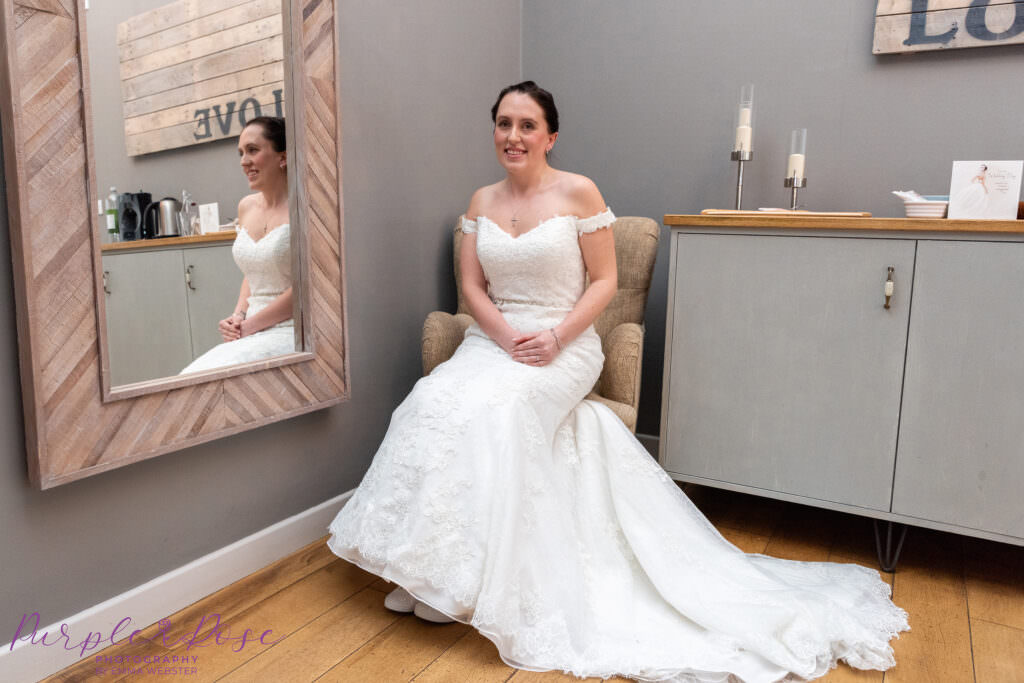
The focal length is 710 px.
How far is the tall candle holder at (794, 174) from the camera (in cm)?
227.1
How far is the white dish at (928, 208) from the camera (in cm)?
195.2
